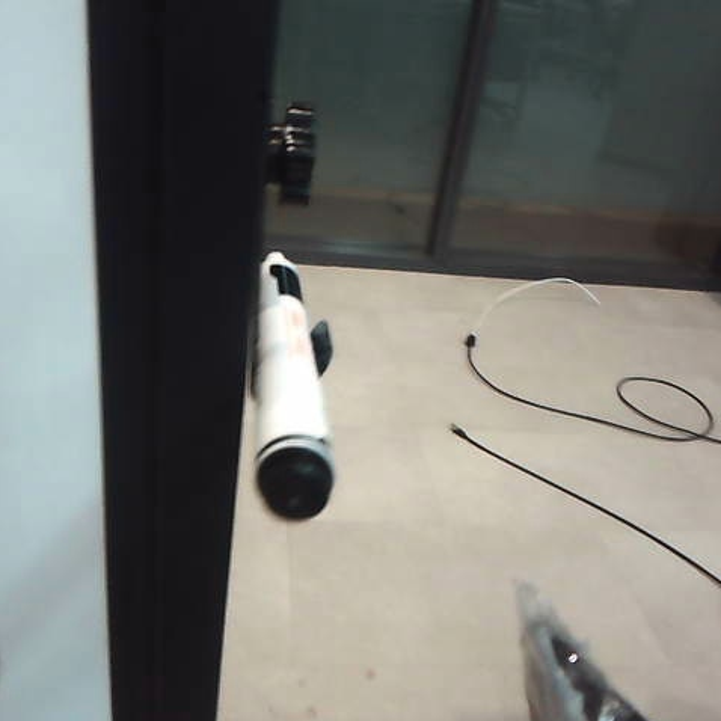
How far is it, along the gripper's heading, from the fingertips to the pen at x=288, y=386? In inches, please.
Estimated 2.6 in.
